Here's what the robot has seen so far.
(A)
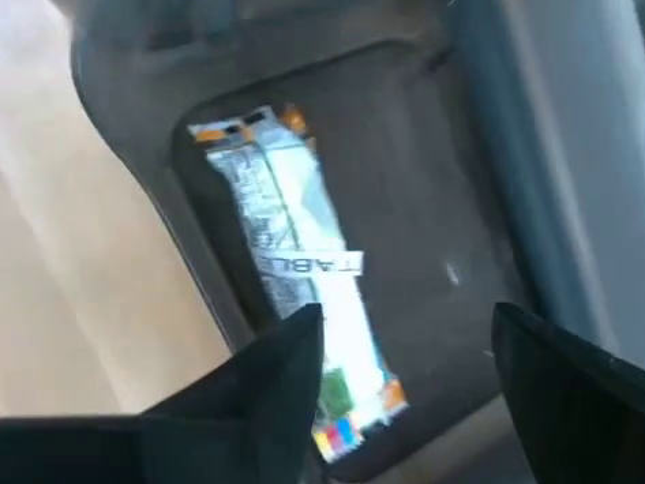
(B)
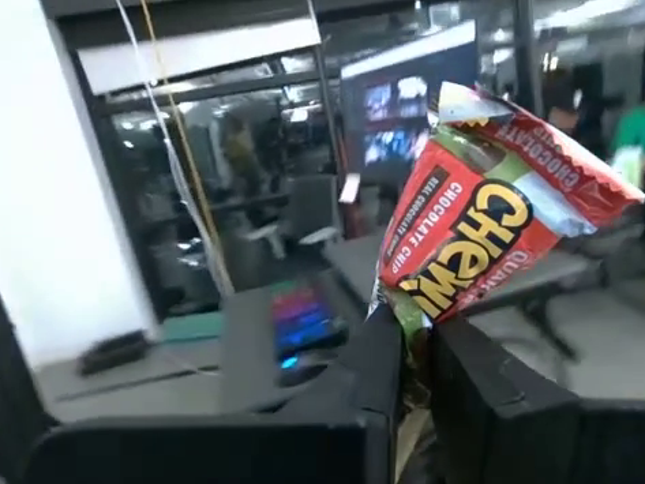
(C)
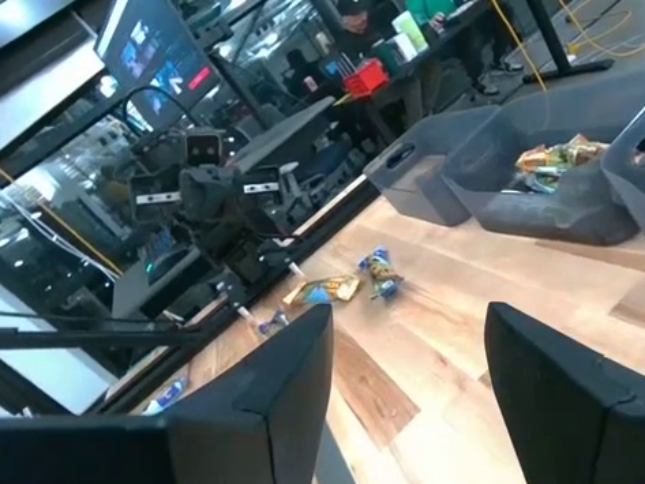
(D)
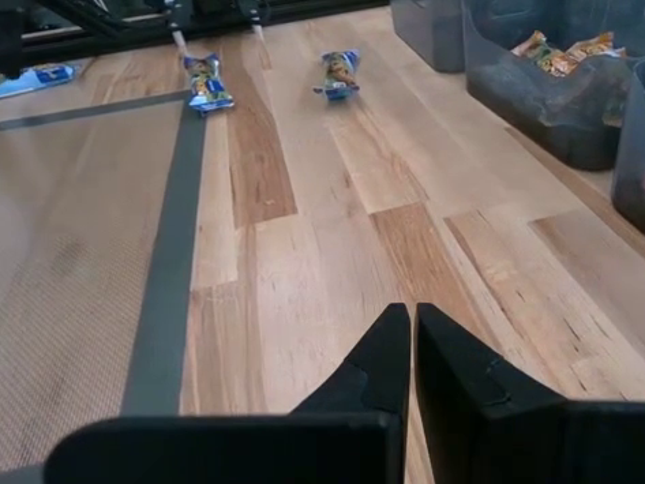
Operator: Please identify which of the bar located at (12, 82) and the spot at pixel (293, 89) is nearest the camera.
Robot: spot at pixel (293, 89)
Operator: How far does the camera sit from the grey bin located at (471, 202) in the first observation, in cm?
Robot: 20.4
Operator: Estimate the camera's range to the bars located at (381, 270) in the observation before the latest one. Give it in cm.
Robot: 50.8
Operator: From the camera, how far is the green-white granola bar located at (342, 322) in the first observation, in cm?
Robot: 15.7
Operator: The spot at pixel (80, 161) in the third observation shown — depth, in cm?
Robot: 364.6
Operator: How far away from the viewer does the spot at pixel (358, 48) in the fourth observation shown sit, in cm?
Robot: 53.6
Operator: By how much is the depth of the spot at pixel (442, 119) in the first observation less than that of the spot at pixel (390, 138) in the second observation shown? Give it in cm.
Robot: 84.8
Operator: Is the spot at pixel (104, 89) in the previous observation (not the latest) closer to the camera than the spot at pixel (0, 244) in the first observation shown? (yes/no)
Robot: No.
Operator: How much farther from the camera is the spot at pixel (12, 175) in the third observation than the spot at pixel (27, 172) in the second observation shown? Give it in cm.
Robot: 61.3
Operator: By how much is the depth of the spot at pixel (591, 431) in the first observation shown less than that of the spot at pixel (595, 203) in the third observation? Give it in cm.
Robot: 24.9
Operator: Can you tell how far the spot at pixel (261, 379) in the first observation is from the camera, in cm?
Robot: 6.8
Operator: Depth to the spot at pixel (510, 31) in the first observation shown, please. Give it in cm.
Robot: 17.2
